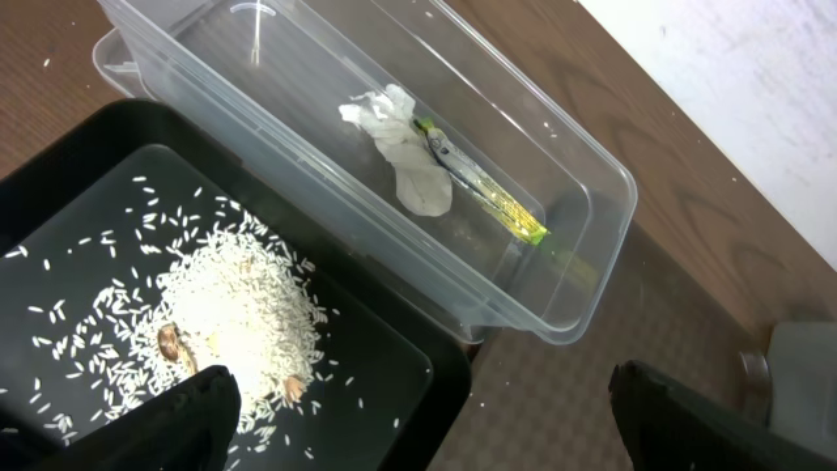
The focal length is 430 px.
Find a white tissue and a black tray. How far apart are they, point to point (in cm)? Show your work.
White tissue: at (382, 115), depth ≈ 29.9 cm
Black tray: at (68, 195), depth ≈ 24.5 cm
Offset in the image plane ≈ 18.9 cm
Depth offset = 29.9 − 24.5 = 5.4 cm
Distance = √(offset in the image plane² + depth offset²) = √(18.9² + 5.4²) = 19.7 cm
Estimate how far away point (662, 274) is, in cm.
42.1
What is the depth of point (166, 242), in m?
0.261
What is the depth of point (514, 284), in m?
0.332
